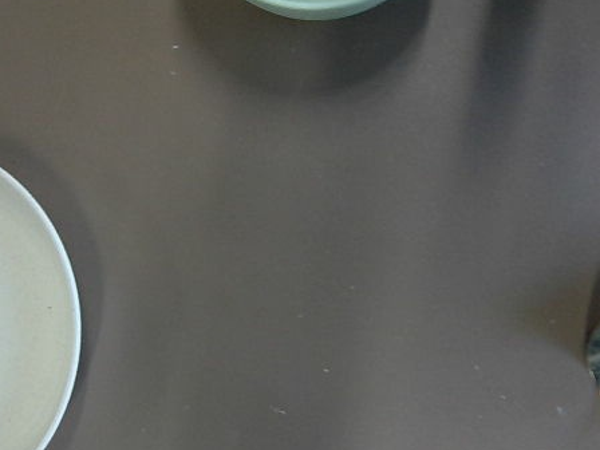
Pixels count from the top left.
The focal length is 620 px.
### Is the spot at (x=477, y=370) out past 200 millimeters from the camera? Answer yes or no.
yes

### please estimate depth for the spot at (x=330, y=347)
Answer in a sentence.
The distance from the camera to the spot at (x=330, y=347) is 319 millimeters.

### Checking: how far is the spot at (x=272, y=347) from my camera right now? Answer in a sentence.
The spot at (x=272, y=347) sits 321 millimeters from the camera.

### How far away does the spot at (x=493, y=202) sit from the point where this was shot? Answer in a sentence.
The camera sees the spot at (x=493, y=202) at a depth of 319 millimeters.

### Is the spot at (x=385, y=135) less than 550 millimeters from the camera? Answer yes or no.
yes

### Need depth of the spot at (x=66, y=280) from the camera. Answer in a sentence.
The distance from the camera to the spot at (x=66, y=280) comes out to 315 millimeters.

